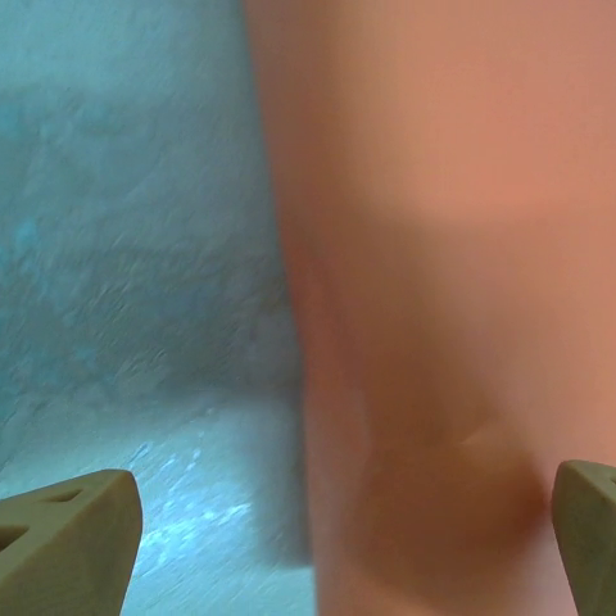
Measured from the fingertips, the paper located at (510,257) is 2 in away.
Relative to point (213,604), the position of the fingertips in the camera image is higher.
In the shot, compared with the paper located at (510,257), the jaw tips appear lower.
